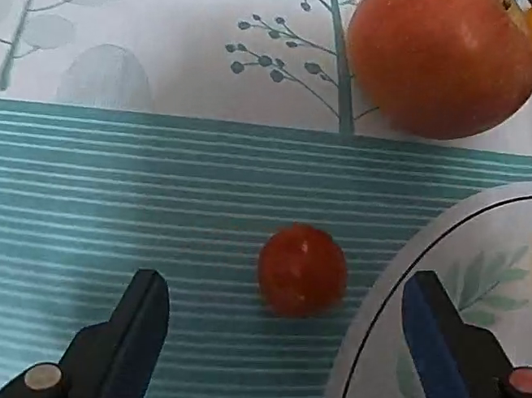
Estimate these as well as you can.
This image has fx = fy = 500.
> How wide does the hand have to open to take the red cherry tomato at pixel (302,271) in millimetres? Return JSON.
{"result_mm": 26}
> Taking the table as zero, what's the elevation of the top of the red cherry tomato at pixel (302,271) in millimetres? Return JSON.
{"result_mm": 21}
